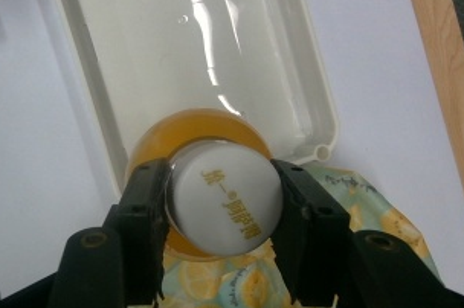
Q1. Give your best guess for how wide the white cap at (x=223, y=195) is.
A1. 0.03 metres

